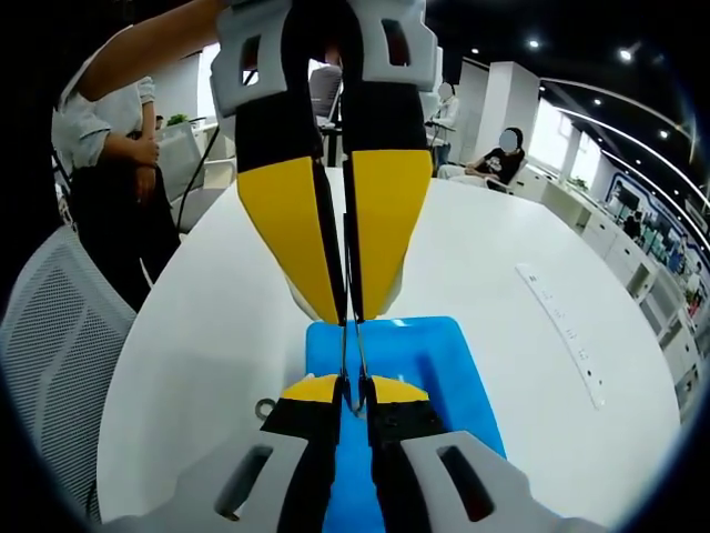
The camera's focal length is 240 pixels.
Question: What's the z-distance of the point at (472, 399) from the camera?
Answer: About 13.8 cm.

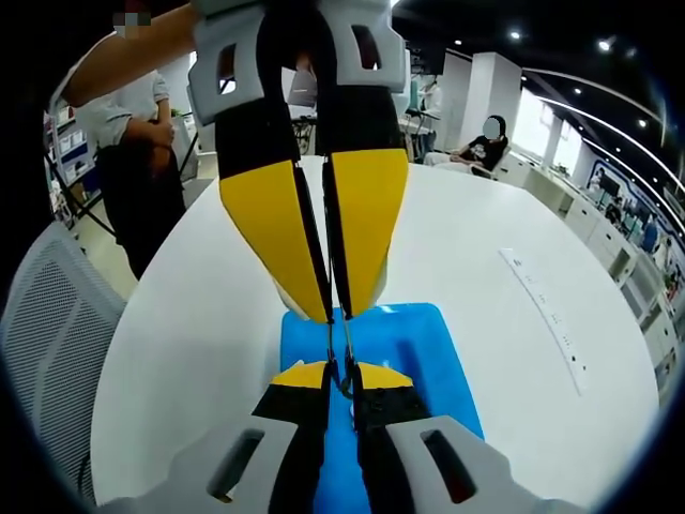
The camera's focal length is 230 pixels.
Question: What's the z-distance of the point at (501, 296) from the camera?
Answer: About 25.7 cm.

